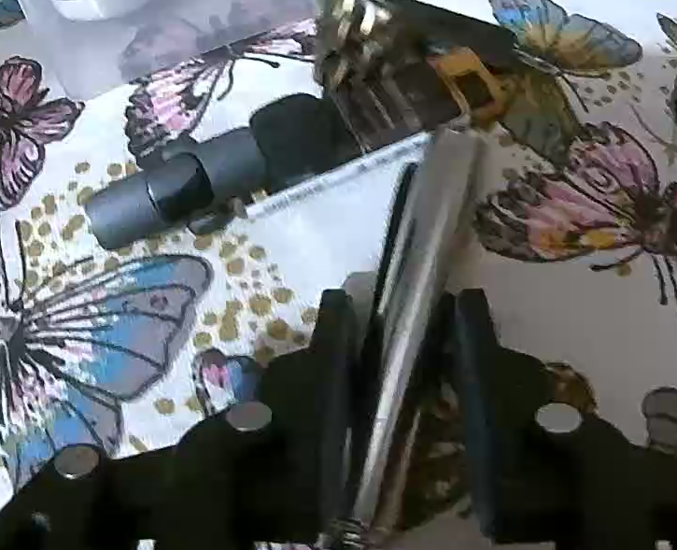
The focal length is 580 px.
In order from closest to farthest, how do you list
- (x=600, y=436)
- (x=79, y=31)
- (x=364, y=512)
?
(x=600, y=436), (x=364, y=512), (x=79, y=31)

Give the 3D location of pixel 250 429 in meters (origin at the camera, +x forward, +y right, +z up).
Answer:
(0.083, -0.013, -0.023)

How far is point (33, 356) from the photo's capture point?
0.124 metres

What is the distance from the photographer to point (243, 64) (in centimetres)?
15.7

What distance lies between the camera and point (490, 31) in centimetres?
16.5

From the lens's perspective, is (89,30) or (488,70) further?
(488,70)

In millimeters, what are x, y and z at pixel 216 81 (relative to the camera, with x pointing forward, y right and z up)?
(154, -36, 54)

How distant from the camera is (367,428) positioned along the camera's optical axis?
0.109 m

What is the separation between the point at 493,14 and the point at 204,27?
0.094 metres

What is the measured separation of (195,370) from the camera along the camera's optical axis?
12.5 centimetres

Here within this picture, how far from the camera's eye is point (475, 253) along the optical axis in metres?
0.137

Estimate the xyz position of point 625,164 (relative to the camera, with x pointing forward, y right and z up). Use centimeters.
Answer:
(14.7, 8.2, 2.9)

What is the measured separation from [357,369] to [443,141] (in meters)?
0.060

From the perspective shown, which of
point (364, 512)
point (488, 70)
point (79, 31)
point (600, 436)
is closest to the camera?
point (600, 436)

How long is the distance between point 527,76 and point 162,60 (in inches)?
4.37

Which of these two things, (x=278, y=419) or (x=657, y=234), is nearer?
(x=278, y=419)

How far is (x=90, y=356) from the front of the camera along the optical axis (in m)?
0.125

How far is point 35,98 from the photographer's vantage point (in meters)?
0.152

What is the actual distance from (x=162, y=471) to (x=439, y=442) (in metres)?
0.060

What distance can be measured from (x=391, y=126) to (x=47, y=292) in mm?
97

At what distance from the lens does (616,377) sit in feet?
0.401

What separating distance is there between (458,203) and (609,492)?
0.257 ft

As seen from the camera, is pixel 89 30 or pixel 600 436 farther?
pixel 89 30
